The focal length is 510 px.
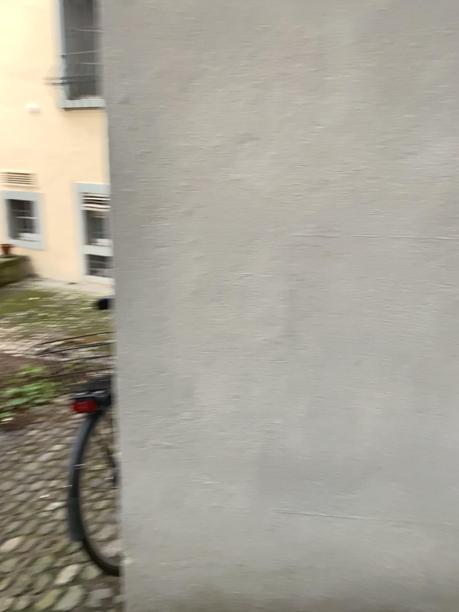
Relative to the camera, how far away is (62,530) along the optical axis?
7.38 feet

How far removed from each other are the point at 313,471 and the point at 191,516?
419 millimetres

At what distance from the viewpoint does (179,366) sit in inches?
58.0

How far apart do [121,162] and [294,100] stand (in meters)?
0.47

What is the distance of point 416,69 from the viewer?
119 cm

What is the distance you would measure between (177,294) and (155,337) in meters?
0.14

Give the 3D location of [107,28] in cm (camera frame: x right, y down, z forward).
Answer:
(-31, -70, 132)

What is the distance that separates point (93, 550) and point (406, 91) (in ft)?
6.30

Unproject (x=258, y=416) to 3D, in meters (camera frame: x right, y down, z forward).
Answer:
(0.09, 0.34, 1.48)

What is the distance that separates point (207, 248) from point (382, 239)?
45cm

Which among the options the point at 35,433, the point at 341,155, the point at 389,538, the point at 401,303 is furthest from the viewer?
the point at 35,433

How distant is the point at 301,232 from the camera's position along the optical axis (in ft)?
4.36

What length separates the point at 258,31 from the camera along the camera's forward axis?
122 centimetres

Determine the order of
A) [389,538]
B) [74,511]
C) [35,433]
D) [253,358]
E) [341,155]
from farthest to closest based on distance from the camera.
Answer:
[35,433], [74,511], [389,538], [253,358], [341,155]

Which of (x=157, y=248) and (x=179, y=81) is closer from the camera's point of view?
(x=179, y=81)

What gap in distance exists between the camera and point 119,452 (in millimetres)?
1687

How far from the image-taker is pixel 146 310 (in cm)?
144

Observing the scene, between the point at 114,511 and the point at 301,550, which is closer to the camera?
the point at 301,550

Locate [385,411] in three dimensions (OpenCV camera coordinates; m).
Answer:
(0.44, 0.31, 1.43)

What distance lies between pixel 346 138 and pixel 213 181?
0.35 metres

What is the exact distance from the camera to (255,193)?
132 centimetres

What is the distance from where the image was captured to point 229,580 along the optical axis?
5.42 feet

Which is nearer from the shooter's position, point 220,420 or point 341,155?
point 341,155
